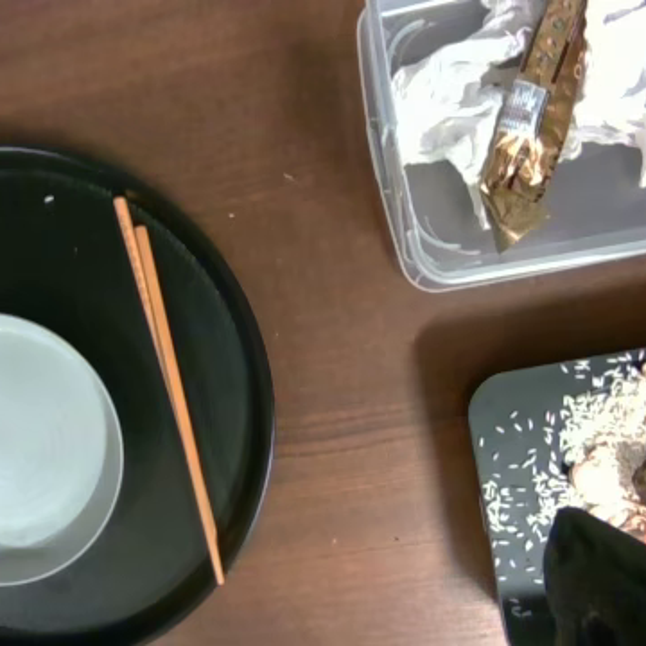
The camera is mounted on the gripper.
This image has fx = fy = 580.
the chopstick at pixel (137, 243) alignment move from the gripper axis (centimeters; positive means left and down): 9, 4
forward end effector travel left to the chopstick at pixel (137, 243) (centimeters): 30
